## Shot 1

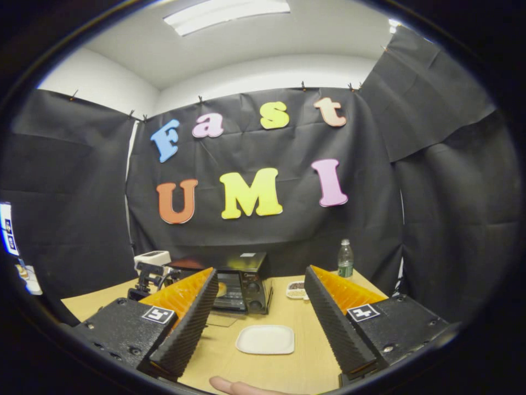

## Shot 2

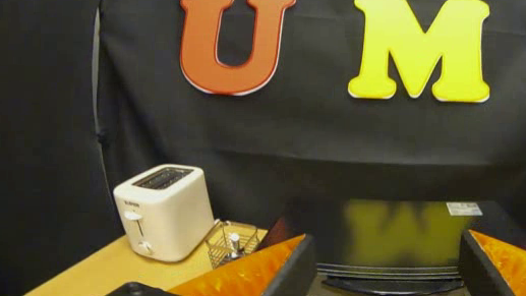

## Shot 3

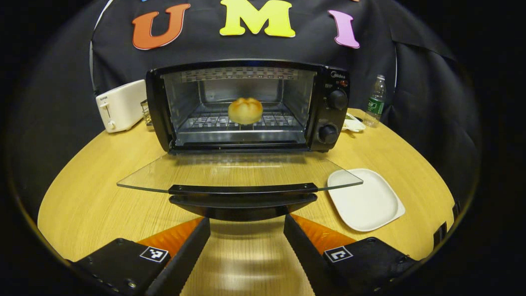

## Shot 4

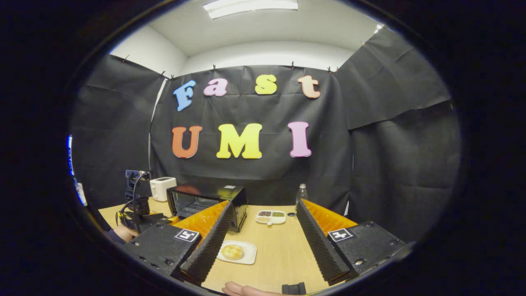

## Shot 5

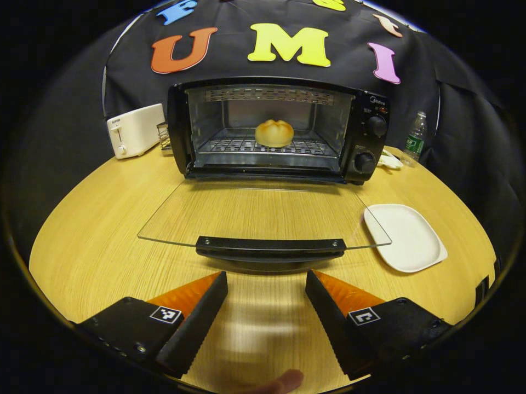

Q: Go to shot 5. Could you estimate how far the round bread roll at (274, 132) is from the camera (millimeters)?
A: 259 mm.
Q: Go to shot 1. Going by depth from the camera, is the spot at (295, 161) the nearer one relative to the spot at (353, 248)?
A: No.
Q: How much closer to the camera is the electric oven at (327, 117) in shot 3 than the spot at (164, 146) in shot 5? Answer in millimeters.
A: 147 mm.
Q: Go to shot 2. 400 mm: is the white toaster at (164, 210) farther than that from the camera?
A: Yes.
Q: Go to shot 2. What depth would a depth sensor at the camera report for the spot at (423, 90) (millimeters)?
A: 604 mm.
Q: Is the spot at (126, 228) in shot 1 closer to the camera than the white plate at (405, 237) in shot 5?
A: No.
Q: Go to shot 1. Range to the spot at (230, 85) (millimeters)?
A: 1343 mm.
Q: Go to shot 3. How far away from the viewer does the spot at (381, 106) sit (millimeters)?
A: 385 mm.
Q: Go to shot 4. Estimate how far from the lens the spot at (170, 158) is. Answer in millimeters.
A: 974 mm.
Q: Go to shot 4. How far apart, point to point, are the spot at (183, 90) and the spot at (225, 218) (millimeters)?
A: 1436 mm.
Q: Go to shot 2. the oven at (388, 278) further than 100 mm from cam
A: Yes.
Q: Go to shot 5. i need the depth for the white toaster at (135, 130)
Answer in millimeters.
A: 339 mm.
